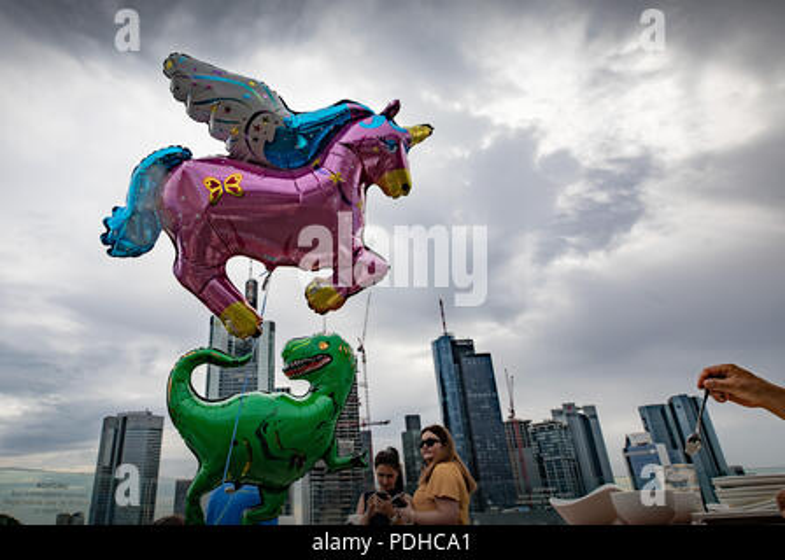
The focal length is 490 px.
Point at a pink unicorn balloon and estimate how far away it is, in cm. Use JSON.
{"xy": [267, 214], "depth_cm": 162.6}
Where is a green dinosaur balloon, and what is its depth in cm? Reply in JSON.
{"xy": [263, 424], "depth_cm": 144.2}
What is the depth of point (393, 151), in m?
1.845
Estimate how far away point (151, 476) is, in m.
1.728
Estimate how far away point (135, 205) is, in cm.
168.7
